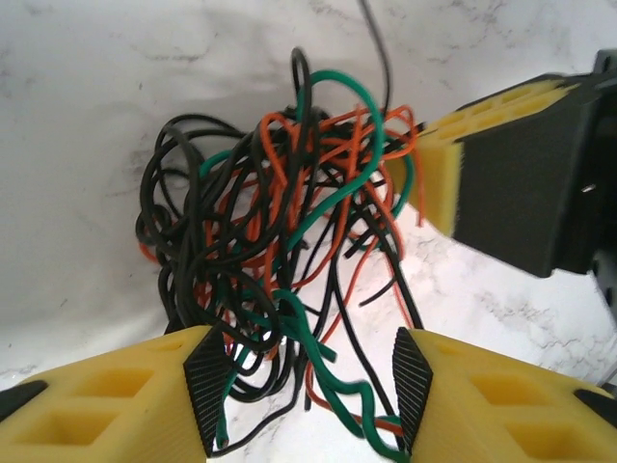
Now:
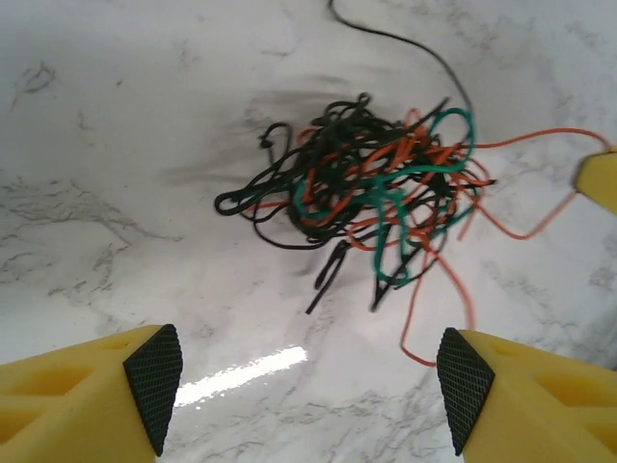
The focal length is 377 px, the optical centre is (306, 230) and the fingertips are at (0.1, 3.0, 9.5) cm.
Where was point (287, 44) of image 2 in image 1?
[198, 44]
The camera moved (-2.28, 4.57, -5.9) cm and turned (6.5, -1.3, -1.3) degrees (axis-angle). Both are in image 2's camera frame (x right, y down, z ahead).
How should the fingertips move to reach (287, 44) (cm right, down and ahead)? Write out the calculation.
Same point in image 1: (198, 44)
Lens distortion: small
With the camera's turn undone = (198, 44) rotated by (-6.5, 1.3, 1.3) degrees = (216, 93)
Parallax in x = 216 − 287 = -71 px
Pixels from centre = 216 − 306 = -90 px
Depth = (focal length × move right − pixels from centre × move ahead) / parallax = (377 × (-2.28) − (-90) × (-5.9)) / (-71) = (-859.56 − 531) / (-71) = -1390.56 / (-71) = 19.6 cm
Right of the camera = (x − centre x) × depth / focal length = (287 − 306) × 19.6 / 377 = -1.0 cm
Down from the camera = (y − centre y) × depth / focal length = (44 − 230) × 19.6 / 377 = -9.7 cm
Offset = (right, down, depth) − fingertips = (-1.0, -9.7, 19.6) − (0.1, 3.0, 9.5) = (-1.1, -12.7, 10.1) cm
Would the fingertips close on that exact spot? no
